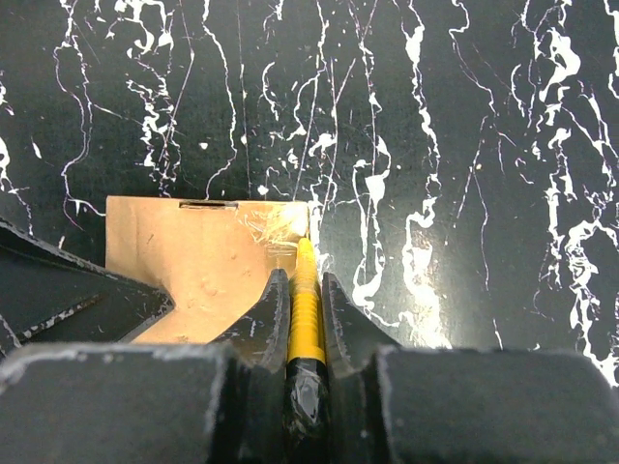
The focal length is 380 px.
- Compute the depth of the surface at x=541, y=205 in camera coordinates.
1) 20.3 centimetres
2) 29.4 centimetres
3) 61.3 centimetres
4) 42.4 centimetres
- 2)
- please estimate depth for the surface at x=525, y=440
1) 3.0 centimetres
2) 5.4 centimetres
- 1)
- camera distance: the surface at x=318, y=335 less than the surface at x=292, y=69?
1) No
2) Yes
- 2)
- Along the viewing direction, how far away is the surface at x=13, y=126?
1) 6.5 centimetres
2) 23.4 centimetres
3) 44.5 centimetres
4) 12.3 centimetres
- 2)
